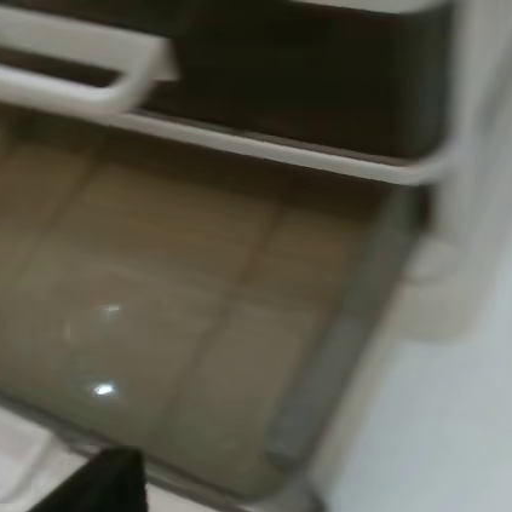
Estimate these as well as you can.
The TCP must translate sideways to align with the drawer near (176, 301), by 0.08 m to the left.
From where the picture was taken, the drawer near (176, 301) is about 0.40 m away.
